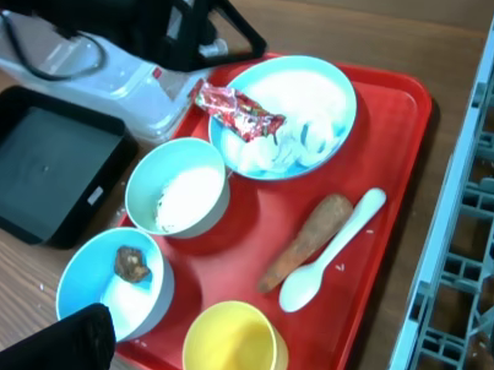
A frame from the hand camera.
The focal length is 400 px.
Operator: Lateral offset direction of the pale blue plate at pixel (221, 131) relative to the TCP: left or right?
Robot: Pretty sure it's left.
Operator: What is the forward (approach-axis) distance from the jaw tips to the red-and-white wrapper? Measure in cm.
Robot: Approx. 40.4 centimeters.
Operator: The red-and-white wrapper, relative to the gripper: left side or right side?
Robot: Looks like left.
Operator: How far should the end effector advance along its axis to be level with the pale blue plate at pixel (221, 131)? Measure in cm.
Robot: It's 41.5 centimeters.
